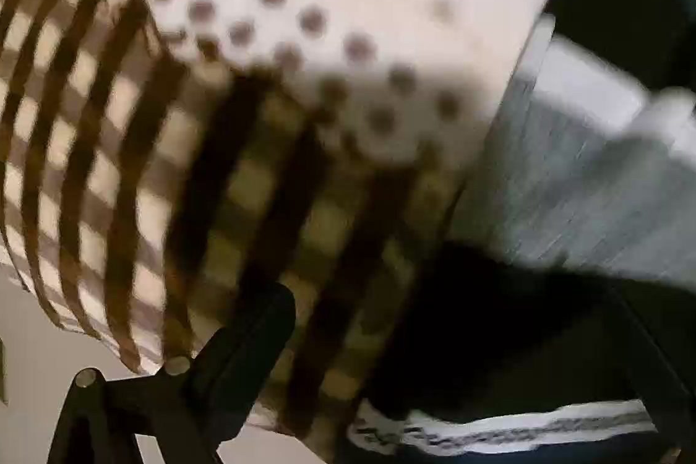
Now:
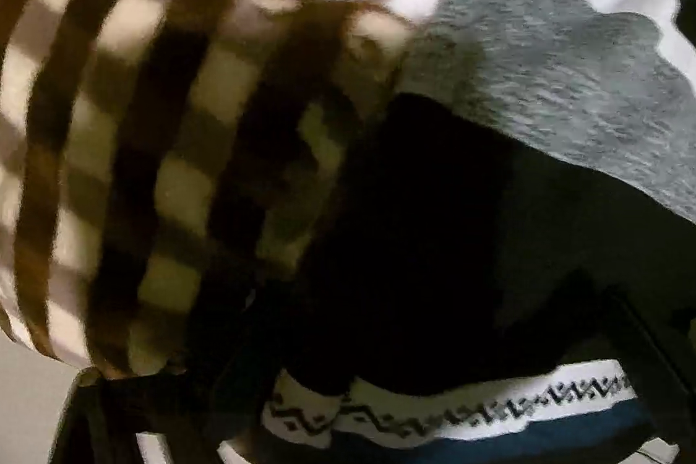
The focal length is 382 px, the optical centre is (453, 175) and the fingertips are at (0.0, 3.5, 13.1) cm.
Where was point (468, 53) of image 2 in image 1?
[497, 204]
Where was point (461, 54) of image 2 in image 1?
[492, 205]
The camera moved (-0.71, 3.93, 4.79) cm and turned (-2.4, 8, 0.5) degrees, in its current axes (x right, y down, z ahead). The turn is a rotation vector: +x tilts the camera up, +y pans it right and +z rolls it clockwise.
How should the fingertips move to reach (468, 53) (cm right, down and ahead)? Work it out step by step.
Same point in image 1: (497, 204)
Lens distortion: small
Without the rotation = (497, 204) rotated by (2.4, -8, -0.5) degrees = (444, 188)
Disparity in y = 188 - 53 = 135 px
Pixels from centre = 188 - 175 = 13 px
Depth = (focal length · move down - pixels from centre · move ahead) / disparity = (382 · 3.93 - 13 · 4.79) / 135 = (1501.26 - 62.27) / 135 = 1438.99 / 135 = 10.7 cm
Right of the camera ≈ 0.4 cm
Down from the camera ≈ -3.6 cm
Offset = (right, down, depth) - fingertips = (0.4, -3.6, 10.7) - (0.0, 3.5, 13.1) = (0.4, -7.1, -2.4) cm
Would the fingertips close on that exact spot? no
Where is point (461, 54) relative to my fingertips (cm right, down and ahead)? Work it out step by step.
Same point in image 1: (492, 205)
Lens distortion: small
Without the rotation = (492, 205) rotated by (2.4, -8, -0.5) degrees = (439, 189)
Disparity in y = 189 - 54 = 135 px
Pixels from centre = 189 - 175 = 14 px
Depth = (focal length · move down - pixels from centre · move ahead) / disparity = (382 · 3.93 - 14 · 4.79) / 135 = (1501.26 - 67.06) / 135 = 1434.2 / 135 = 10.6 cm
Right of the camera = (x - centre x) · depth / focal length = (461 - 453) · 10.6 / 382 = 0.2 cm
Down from the camera = (y - centre y) · depth / focal length = (54 - 175) · 10.6 / 382 = -3.4 cm
Offset = (right, down, depth) - fingertips = (0.2, -3.4, 10.6) - (0.0, 3.5, 13.1) = (0.2, -6.9, -2.5) cm
Would the fingertips close on that exact spot? no
